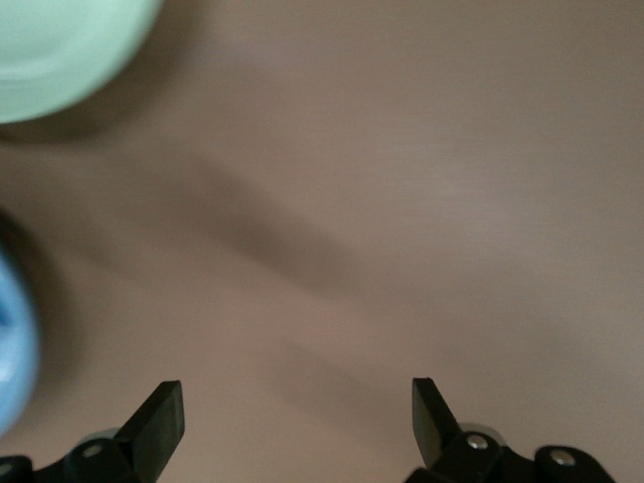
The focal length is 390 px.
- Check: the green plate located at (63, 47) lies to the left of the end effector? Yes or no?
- yes
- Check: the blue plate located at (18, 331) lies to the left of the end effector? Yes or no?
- yes
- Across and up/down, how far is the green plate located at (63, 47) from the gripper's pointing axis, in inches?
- left by 4.9 inches / up by 6.2 inches
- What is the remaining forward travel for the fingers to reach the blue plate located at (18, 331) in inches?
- ~3.0 inches
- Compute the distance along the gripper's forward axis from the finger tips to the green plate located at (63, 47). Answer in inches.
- ~2.3 inches
